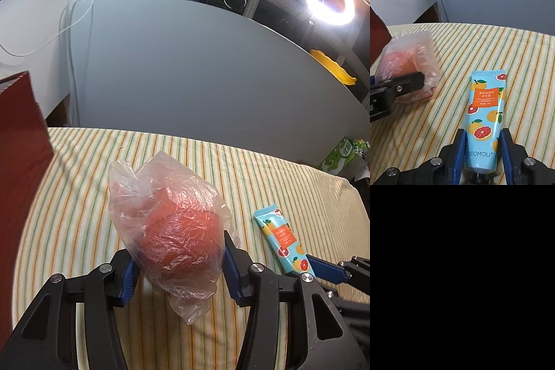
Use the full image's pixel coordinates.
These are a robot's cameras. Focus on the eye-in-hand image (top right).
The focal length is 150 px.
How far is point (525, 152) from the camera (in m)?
0.086
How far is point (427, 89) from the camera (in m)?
0.141
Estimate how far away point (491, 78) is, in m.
0.140
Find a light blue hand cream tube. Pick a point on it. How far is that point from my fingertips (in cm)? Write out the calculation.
Where the fingertips would meet: at (483, 135), depth ≈ 12.9 cm
Light blue hand cream tube: at (485, 118), depth ≈ 11.7 cm
Ahead = object depth - fingertip depth = 11.7 - 12.9 = -1.2 cm
Right of the fingertips ≈ 0.2 cm
Down from the fingertips ≈ -1.8 cm
Total distance = √(ahead² + right² + down²) = √((-1.2)² + 0.2² + (-1.8)²) = 2.2 cm
